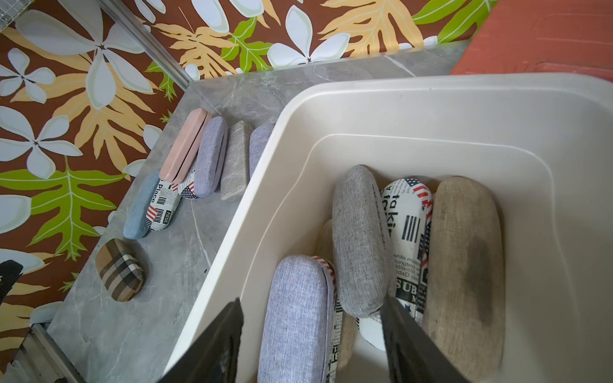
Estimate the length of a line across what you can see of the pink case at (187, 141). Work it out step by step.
True span ≈ 16.0 cm
Edges: (168, 181), (204, 109)
Span in the image = sqrt((204 - 168)^2 + (181 - 109)^2) = 80 px
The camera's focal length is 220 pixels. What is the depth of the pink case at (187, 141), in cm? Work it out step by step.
Distance from the camera = focal length * true span / span in the image = 220 * 16.0 / 80 = 44.0 cm
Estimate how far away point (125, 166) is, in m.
0.634
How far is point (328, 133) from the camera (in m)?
0.237
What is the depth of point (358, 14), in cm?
42.0
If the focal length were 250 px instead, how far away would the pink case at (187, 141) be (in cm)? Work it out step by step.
Distance from the camera = focal length * true span / span in the image = 250 * 16.0 / 80 = 50.0 cm
